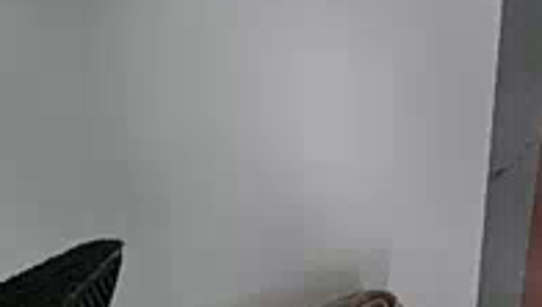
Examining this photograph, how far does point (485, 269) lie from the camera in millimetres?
2428

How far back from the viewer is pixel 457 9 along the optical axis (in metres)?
0.40

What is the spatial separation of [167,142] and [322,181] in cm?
11.7

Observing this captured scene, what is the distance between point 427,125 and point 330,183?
92mm

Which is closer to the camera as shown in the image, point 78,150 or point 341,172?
point 78,150

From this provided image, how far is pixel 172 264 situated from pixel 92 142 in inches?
3.59

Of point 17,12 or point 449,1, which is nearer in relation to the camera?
point 17,12

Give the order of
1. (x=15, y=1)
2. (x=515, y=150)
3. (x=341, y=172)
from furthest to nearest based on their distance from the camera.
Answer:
1. (x=515, y=150)
2. (x=341, y=172)
3. (x=15, y=1)

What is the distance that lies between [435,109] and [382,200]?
77 mm

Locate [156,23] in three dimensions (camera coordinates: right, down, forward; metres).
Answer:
(-0.051, -0.060, 0.278)

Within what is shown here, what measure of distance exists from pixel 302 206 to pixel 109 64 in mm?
162

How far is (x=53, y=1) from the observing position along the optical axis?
0.25 m

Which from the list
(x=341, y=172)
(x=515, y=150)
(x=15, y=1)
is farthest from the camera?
(x=515, y=150)

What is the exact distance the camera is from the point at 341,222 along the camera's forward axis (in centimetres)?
41.5

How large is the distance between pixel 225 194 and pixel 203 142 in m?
0.04

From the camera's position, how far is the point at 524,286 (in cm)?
277.1

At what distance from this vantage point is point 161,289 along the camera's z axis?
0.34m

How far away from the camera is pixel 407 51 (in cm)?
38.3

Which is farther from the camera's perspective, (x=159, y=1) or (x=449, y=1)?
(x=449, y=1)

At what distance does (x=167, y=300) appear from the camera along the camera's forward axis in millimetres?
350

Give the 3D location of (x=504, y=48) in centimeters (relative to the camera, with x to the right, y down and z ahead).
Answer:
(78.7, -35.1, 190.8)

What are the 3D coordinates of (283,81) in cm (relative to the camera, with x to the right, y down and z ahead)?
(0.8, -4.0, 33.4)

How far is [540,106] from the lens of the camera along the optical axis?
2217 millimetres
